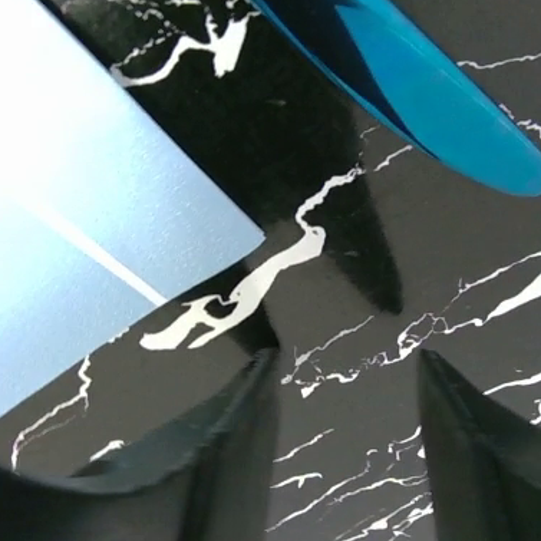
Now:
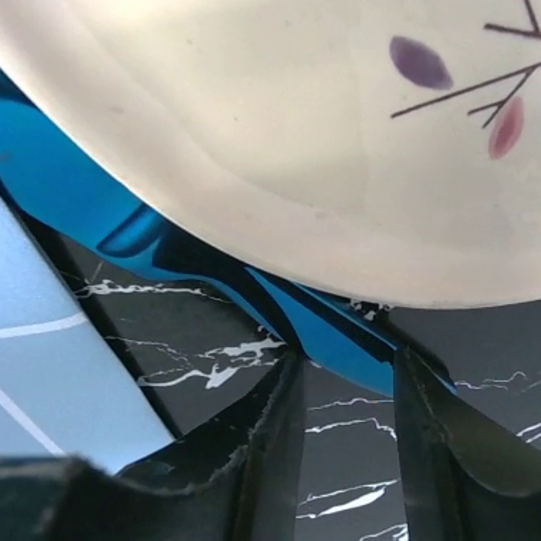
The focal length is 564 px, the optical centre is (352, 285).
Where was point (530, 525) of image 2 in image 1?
on the gripper
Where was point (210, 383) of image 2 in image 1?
[219, 64]
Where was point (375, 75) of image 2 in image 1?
out of view
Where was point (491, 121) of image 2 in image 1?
out of view
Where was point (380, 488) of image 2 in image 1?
out of view
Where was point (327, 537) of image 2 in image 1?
[513, 360]
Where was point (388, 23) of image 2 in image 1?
out of view
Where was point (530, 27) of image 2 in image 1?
out of view
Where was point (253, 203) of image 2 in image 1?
out of view
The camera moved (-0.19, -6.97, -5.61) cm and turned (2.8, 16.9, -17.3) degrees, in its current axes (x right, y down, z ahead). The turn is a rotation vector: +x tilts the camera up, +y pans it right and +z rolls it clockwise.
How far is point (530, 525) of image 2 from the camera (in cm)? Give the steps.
In image 1: it moves with the camera, so can't triangulate
Depth by eye ≈ 4.5 cm
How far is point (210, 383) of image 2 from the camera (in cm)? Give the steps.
In image 1: (219, 64)
Lens distortion: small
Corrected for the turn = (219, 64) rotated by (-2.8, -16.9, 17.3) degrees = (110, 16)
Parallax in y = 16 − 383 = -367 px
Pixels from centre = 16 − 285 = -269 px
Depth = (focal length × move down − pixels from centre × move ahead) ÷ parallax = (564 × (-6.97) − (-269) × (-5.61)) ÷ (-367) = (-3931.08 − 1509.09) ÷ (-367) = -5440.17 ÷ (-367) = 14.8 cm
